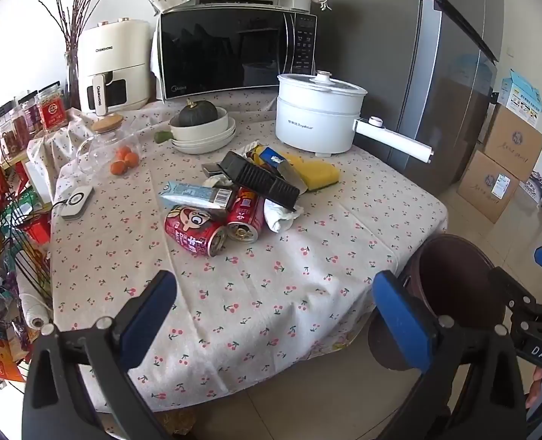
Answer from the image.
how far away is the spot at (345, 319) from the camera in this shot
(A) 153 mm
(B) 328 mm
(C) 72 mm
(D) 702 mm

(B) 328 mm

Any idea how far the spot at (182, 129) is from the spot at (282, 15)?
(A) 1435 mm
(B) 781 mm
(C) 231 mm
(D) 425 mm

(D) 425 mm

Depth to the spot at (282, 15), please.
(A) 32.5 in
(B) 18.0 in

(B) 18.0 in

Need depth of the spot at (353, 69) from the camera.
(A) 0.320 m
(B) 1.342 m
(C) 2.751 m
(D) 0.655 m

(D) 0.655 m

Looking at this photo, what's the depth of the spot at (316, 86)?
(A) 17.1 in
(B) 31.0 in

(A) 17.1 in

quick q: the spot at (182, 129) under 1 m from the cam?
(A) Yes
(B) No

(A) Yes

